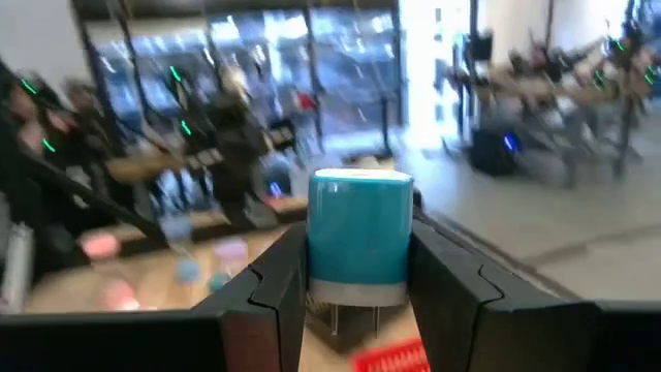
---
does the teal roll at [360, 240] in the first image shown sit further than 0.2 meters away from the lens No
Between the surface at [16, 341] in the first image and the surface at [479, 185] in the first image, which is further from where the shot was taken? The surface at [479, 185] in the first image is deeper.
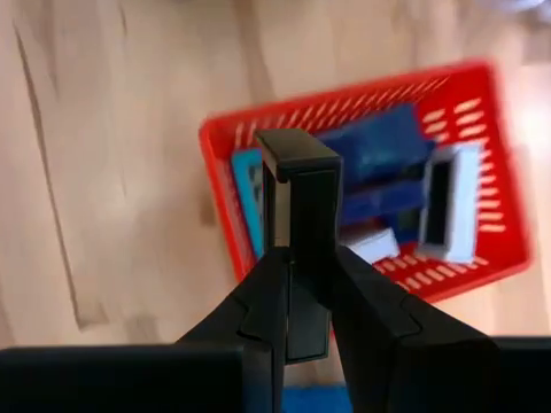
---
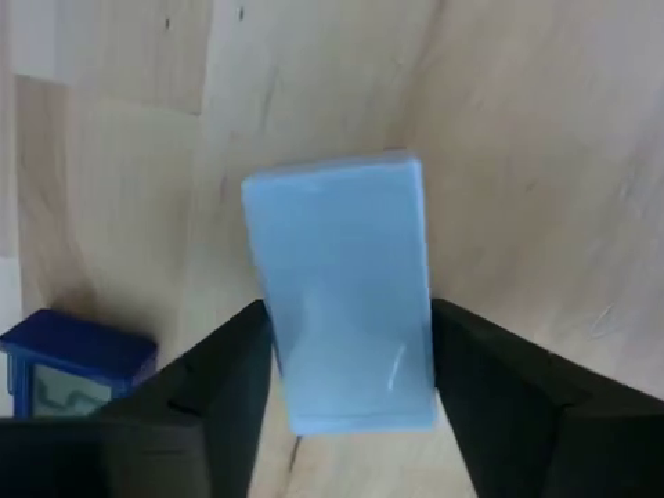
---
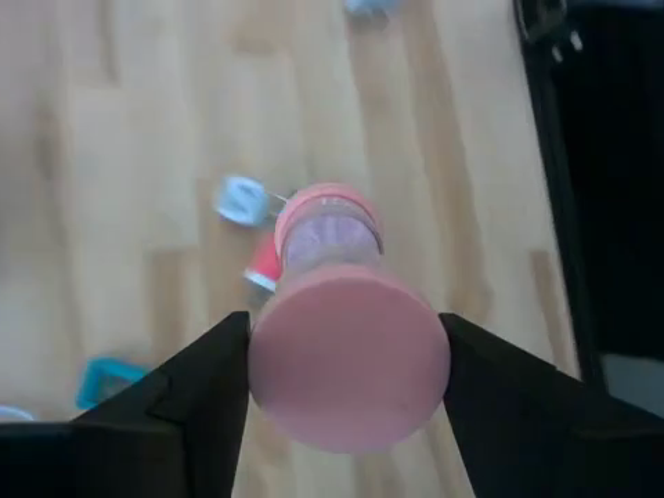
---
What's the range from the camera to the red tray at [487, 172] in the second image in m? Roughly 0.2 meters from the viewpoint.
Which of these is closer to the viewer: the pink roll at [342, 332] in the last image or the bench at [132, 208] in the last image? The pink roll is closest.
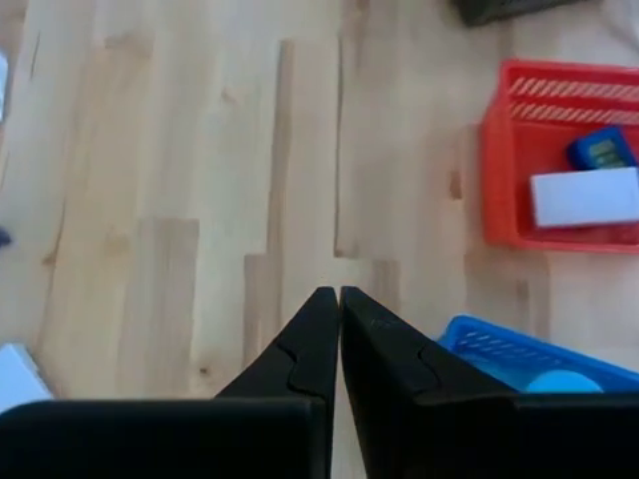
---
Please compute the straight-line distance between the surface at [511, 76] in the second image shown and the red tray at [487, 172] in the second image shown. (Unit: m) About 0.1 meters, straight-line.
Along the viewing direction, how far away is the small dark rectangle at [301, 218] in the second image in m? The camera is 0.1 meters from the small dark rectangle at [301, 218] in the second image.
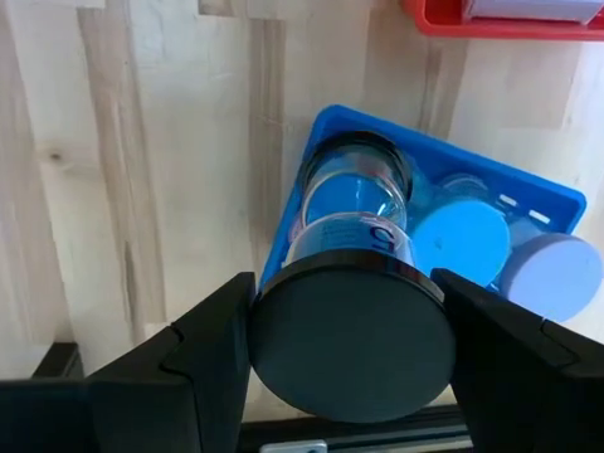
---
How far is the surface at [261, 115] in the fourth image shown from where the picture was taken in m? Roughly 0.4 meters from the viewpoint.
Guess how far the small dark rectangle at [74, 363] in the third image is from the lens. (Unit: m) The depth is 0.1 meters.
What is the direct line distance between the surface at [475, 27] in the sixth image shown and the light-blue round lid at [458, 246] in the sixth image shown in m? Best guess: 0.1 meters.
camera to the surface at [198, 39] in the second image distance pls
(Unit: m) 0.2 meters, roughly.
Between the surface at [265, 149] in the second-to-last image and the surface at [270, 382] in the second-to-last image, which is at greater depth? The surface at [265, 149] in the second-to-last image is further away.
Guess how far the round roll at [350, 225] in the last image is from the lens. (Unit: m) Depth: 0.1 meters.
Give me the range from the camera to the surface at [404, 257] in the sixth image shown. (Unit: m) Roughly 0.1 meters.
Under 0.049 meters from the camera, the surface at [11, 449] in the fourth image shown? Yes
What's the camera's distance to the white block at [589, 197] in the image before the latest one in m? The depth is 0.3 meters.
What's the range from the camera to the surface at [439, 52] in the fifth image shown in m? Estimated at 0.3 meters.
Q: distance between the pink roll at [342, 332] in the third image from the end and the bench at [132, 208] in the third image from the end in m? roughly 0.3 meters
